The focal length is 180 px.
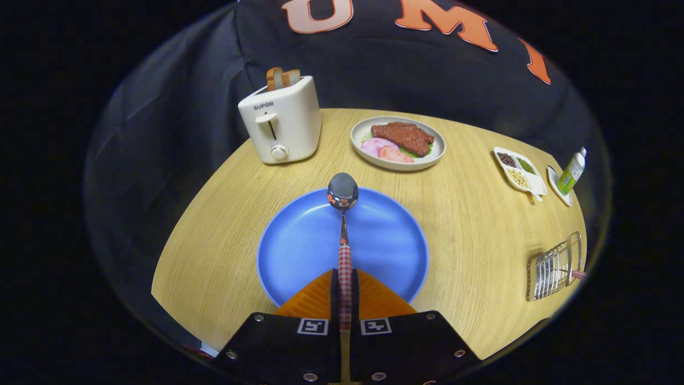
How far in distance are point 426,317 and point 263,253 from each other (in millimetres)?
205

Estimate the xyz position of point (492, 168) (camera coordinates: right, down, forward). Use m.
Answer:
(0.341, -0.066, 0.303)

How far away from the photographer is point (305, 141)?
13.11 inches

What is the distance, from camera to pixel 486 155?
0.335m

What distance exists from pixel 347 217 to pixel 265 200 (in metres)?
0.156

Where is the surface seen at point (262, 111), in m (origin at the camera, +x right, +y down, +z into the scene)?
(-0.134, -0.157, 0.256)

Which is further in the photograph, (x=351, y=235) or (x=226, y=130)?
(x=226, y=130)

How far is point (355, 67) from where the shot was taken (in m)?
0.499

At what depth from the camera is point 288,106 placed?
0.260 meters

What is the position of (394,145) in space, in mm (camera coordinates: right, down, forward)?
(110, -112, 358)

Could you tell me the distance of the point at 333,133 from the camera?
17.60 inches

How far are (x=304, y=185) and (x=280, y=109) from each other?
0.528ft

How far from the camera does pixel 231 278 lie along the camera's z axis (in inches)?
7.98

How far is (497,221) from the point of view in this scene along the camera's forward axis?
0.722 feet

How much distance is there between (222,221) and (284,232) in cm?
14.4

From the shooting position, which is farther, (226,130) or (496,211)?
(226,130)

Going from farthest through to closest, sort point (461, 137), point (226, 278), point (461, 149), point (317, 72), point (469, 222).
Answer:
1. point (317, 72)
2. point (461, 137)
3. point (461, 149)
4. point (469, 222)
5. point (226, 278)

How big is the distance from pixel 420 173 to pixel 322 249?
0.762ft

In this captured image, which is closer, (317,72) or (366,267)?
(366,267)

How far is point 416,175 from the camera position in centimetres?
31.2

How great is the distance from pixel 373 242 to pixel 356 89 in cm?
63.1

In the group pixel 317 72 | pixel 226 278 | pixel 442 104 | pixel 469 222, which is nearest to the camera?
pixel 226 278

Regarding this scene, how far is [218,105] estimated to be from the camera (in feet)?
1.870
